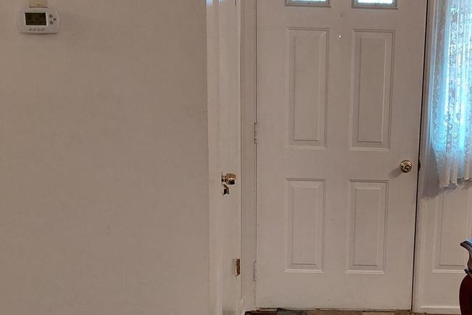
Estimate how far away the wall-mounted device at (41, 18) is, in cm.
297.5
